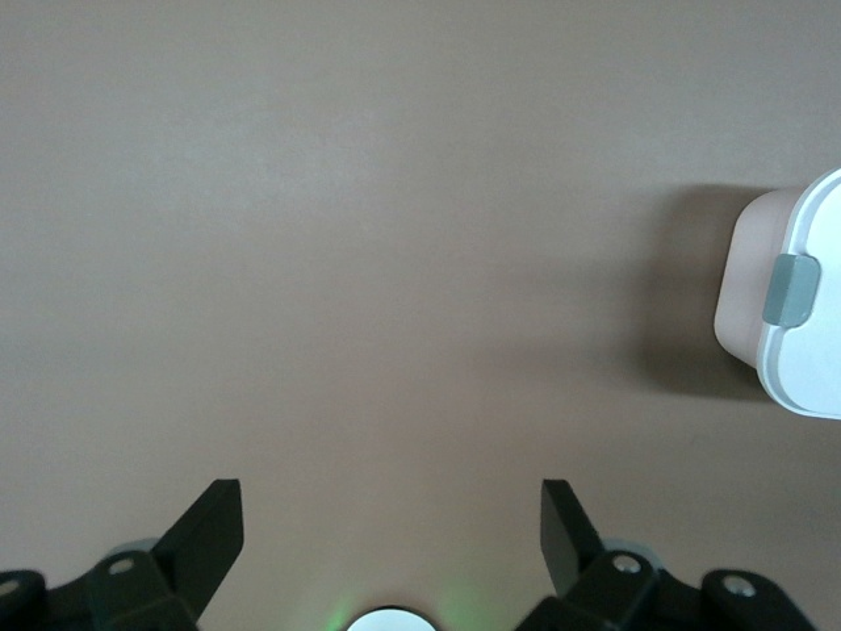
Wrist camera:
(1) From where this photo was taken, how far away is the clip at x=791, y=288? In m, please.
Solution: 0.462 m
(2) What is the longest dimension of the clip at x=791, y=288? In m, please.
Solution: 0.067 m
